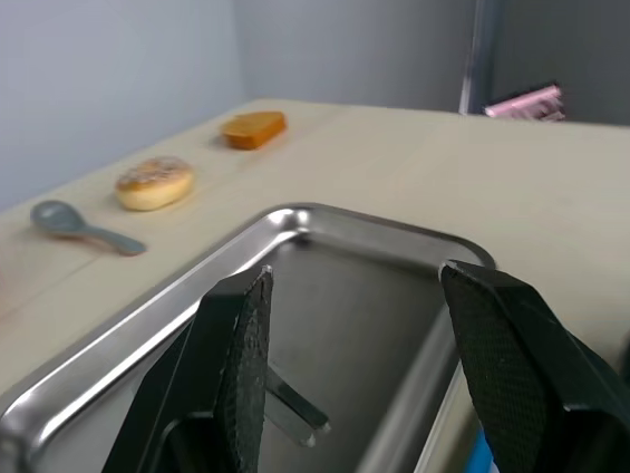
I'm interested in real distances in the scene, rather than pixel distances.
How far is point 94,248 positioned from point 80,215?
0.070m

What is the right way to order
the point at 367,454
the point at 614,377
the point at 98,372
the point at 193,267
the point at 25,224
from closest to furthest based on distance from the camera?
the point at 614,377, the point at 367,454, the point at 98,372, the point at 193,267, the point at 25,224

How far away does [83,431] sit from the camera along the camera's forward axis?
235 mm

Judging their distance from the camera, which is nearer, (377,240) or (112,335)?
(112,335)

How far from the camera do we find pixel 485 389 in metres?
0.079

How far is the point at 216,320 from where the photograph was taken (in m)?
0.071

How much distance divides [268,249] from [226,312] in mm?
305

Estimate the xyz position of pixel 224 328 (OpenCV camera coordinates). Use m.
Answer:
(-0.014, 0.014, 0.069)

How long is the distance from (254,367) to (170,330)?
0.790 feet

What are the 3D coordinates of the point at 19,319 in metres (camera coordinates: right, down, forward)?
(-0.224, 0.063, 0.328)

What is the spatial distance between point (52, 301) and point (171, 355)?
13.10 inches

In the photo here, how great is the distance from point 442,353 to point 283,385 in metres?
0.093

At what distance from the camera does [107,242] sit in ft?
1.370

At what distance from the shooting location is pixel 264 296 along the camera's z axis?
91mm

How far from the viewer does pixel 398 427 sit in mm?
215

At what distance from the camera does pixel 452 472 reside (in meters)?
0.194

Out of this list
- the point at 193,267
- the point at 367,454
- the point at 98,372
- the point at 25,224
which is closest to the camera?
the point at 367,454

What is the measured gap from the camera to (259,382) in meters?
0.081

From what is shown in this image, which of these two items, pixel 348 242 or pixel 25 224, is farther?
pixel 25 224

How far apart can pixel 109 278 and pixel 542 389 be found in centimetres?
36.9

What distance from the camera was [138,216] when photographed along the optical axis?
47.0cm

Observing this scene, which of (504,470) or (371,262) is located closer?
(504,470)

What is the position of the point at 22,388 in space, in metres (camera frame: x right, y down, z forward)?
(-0.162, 0.085, 0.240)
